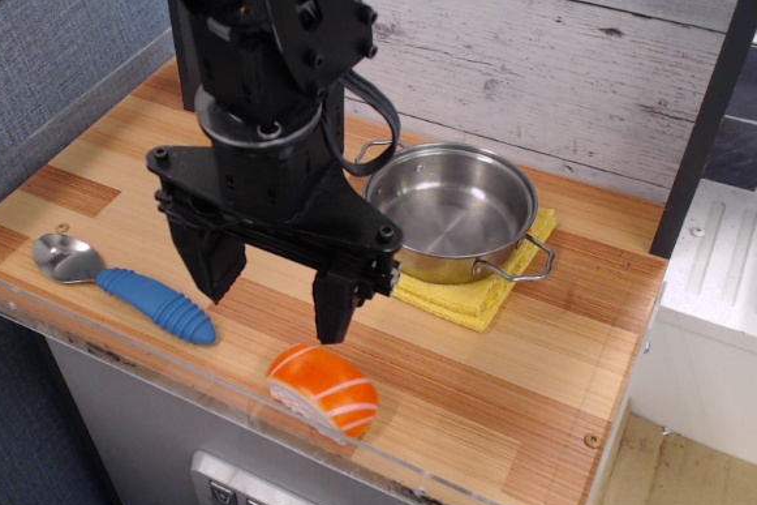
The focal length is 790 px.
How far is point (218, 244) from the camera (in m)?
0.32
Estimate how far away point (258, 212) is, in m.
0.28
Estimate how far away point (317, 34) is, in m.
0.22
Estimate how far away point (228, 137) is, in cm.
23.9
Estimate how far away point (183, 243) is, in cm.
30.9
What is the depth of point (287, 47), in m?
0.21
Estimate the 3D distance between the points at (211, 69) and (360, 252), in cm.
8.4
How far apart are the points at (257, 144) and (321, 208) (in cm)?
4.8
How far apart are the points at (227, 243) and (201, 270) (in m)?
0.02
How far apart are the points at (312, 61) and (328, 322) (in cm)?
11.3
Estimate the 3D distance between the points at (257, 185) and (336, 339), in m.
0.08
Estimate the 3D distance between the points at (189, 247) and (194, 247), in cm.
0.3
